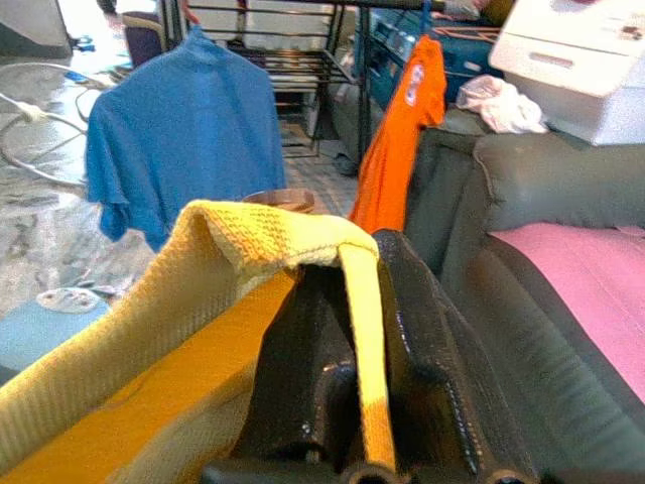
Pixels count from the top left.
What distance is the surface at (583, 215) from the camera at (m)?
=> 0.94 m
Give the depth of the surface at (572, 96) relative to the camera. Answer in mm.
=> 948 mm
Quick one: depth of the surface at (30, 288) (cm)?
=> 123 cm
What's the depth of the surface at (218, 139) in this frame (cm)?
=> 78 cm
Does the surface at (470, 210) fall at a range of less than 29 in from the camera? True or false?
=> False
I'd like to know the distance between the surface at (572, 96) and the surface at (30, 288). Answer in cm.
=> 157 cm
